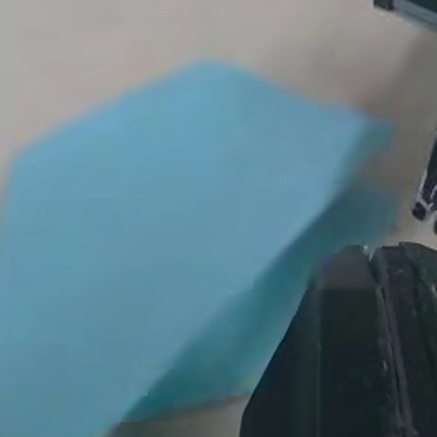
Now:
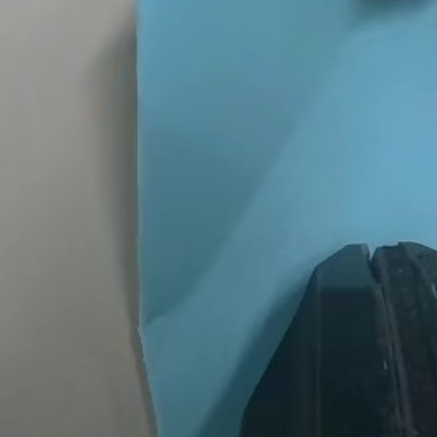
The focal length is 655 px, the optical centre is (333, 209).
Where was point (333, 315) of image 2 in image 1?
on the gripper
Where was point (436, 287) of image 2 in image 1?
on the gripper
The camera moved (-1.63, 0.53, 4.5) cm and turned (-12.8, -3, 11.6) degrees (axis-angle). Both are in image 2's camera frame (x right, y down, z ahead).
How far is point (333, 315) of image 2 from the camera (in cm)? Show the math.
Match in image 1: it moves with the camera, so can't triangulate
Depth: about 7.0 cm
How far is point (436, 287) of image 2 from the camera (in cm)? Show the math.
Match in image 1: it moves with the camera, so can't triangulate
Depth: about 7.3 cm
